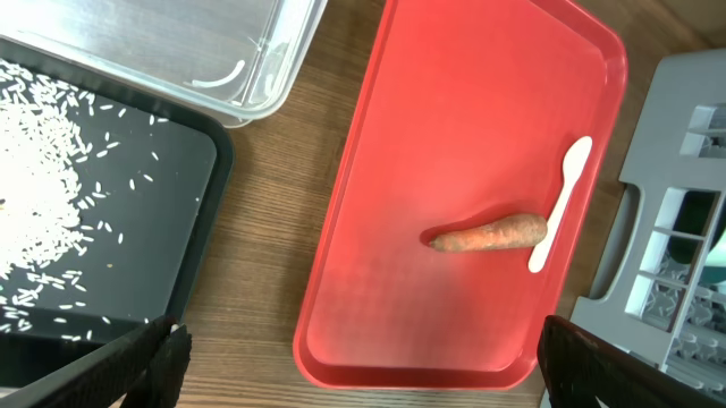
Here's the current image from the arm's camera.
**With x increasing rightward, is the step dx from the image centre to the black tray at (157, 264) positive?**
No

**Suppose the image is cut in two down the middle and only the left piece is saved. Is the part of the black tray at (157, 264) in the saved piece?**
Yes

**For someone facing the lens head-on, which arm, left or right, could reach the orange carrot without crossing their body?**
Left

